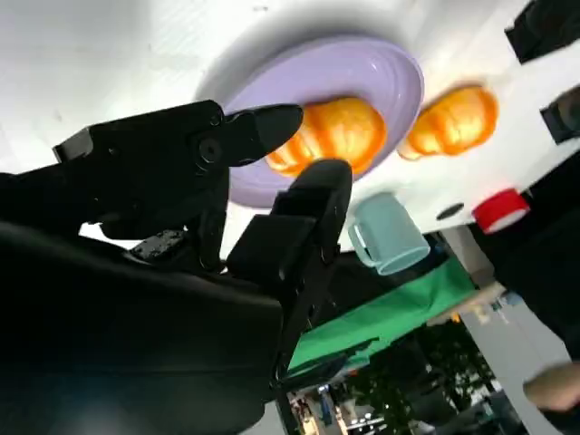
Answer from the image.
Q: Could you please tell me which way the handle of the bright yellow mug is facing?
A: The mug is not bright yellow but a pale grey-blue, and its handle faces left in the photo.
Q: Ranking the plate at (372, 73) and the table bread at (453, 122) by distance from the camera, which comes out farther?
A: The table bread.
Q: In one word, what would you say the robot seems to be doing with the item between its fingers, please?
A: Grasping
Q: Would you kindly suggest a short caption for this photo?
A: Robot gripper reaching for bread on a plate
